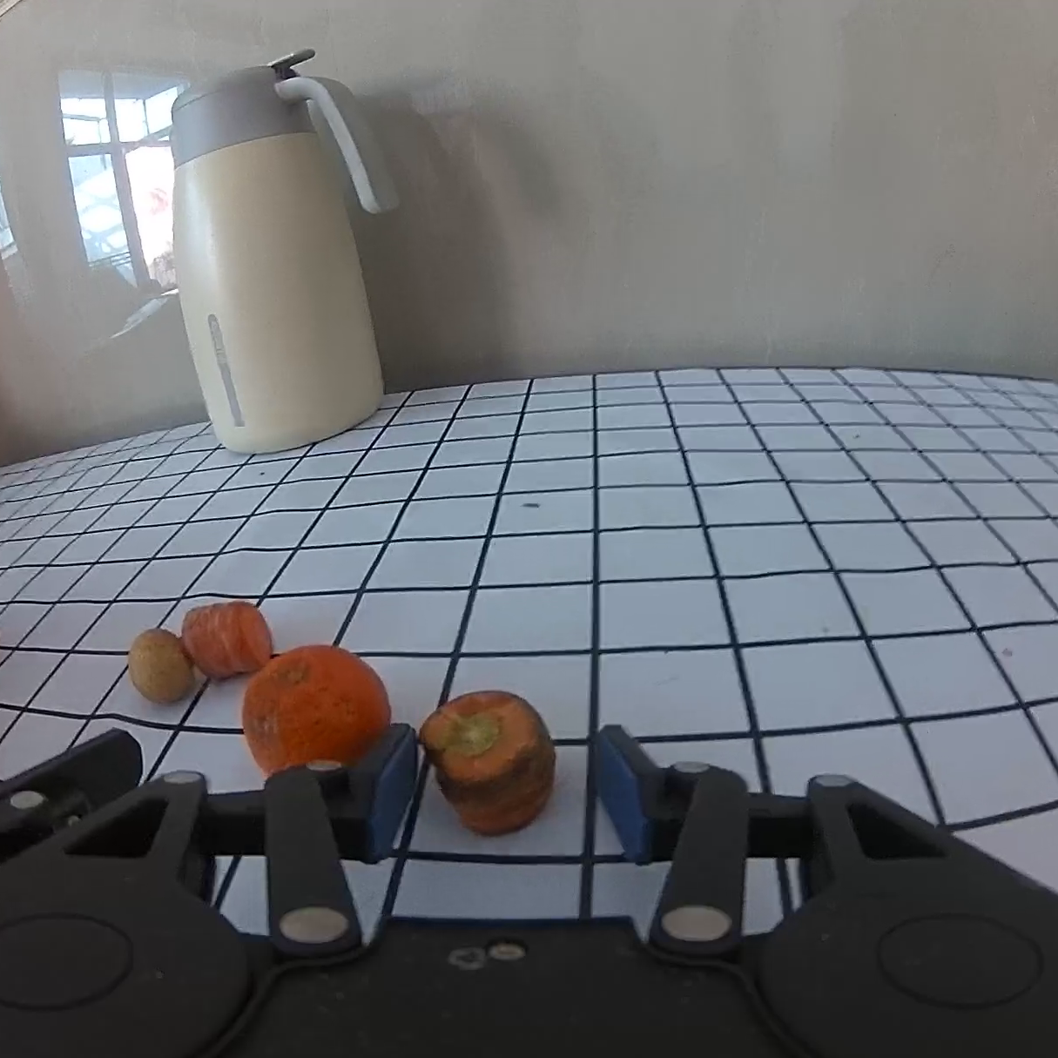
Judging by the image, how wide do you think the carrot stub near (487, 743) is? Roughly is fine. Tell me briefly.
Just about 27 mm.
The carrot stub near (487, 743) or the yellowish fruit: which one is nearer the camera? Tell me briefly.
Looks like the carrot stub.
